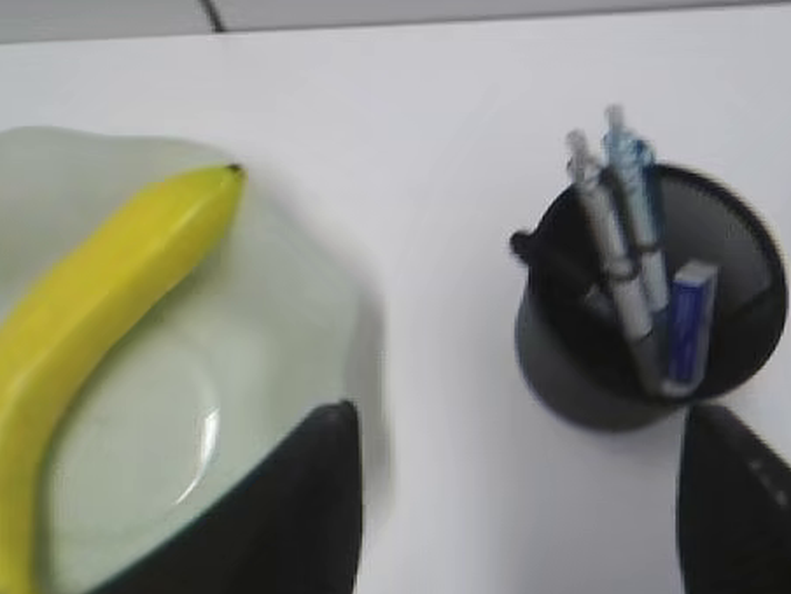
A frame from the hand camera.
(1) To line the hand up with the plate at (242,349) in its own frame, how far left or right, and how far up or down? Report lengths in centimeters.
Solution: The in-plane displacement from the gripper axis to the plate at (242,349) amounts to 10.9 cm to the left and 9.4 cm down.
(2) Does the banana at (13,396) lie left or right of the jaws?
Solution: Compared with the jaws, the banana is off to the left.
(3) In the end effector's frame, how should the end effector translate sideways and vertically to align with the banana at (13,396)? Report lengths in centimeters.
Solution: The in-plane displacement from the gripper axis to the banana at (13,396) amounts to 17.7 cm to the left and 8.9 cm down.
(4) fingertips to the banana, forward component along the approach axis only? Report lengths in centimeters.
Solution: The approach depth from the fingertips to the banana is about 16.7 cm.
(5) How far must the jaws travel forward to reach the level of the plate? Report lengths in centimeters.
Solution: The axial distance from the jaws to the plate is 21.1 cm.
